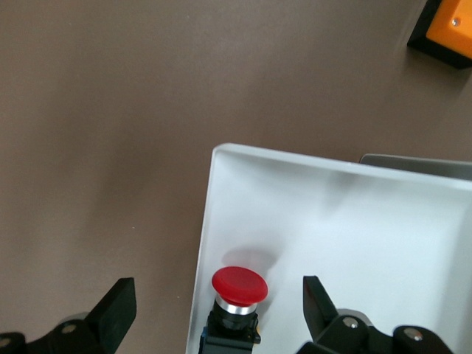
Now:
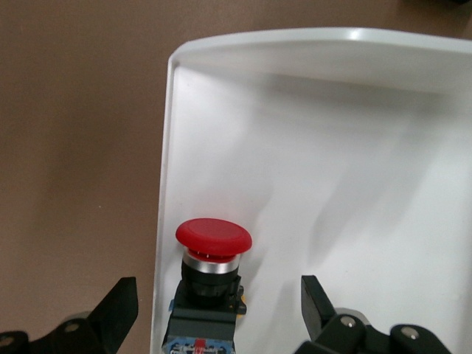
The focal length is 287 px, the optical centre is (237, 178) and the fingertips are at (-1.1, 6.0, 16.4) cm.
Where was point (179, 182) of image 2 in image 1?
[215, 239]
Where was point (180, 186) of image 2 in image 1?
[216, 241]
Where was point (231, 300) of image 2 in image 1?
[249, 331]
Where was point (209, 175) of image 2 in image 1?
[238, 235]
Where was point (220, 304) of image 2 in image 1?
[241, 334]
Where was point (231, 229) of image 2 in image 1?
[253, 282]
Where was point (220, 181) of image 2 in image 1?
[246, 239]
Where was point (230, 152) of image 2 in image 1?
[255, 218]
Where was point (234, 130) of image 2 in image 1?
[259, 201]
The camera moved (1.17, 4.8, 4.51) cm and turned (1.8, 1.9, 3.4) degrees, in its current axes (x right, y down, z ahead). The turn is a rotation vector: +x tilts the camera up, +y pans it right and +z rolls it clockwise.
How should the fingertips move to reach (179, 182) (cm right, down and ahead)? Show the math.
Same point in image 1: (215, 239)
Lens distortion: small
Without the rotation = (215, 239) rotated by (-1.8, -1.9, -3.4) degrees = (209, 250)
Shift in y = 250 - 182 = 68 px
Pixels from centre = 250 - 178 = 72 px
Depth = (focal length × move down - pixels from centre × move ahead) / shift = (287 × 4.8 - 72 × 4.51) / 68 = (1377.6 - 324.72) / 68 = 1052.88 / 68 = 15.5 cm
Right of the camera = (x - centre x) × depth / focal length = (179 - 237) × 15.5 / 287 = -3.1 cm
Down from the camera = (y - centre y) × depth / focal length = (182 - 178) × 15.5 / 287 = 0.2 cm
Offset = (right, down, depth) - fingertips = (-3.1, 0.2, 15.5) - (-1.1, 6.0, 16.4) = (-2.0, -5.8, -0.9) cm
Between the fingers? no
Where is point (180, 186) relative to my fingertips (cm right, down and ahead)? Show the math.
Same point in image 1: (216, 241)
Lens distortion: small
Without the rotation = (216, 241) rotated by (-1.8, -1.9, -3.4) degrees = (210, 252)
Shift in y = 252 - 186 = 66 px
Pixels from centre = 252 - 178 = 74 px
Depth = (focal length × move down - pixels from centre × move ahead) / shift = (287 × 4.8 - 74 × 4.51) / 66 = (1377.6 - 333.74) / 66 = 1043.86 / 66 = 15.8 cm
Right of the camera = (x - centre x) × depth / focal length = (180 - 237) × 15.8 / 287 = -3.1 cm
Down from the camera = (y - centre y) × depth / focal length = (186 - 178) × 15.8 / 287 = 0.4 cm
Offset = (right, down, depth) - fingertips = (-3.1, 0.4, 15.8) - (-1.1, 6.0, 16.4) = (-2.0, -5.6, -0.6) cm
Between the fingers? no
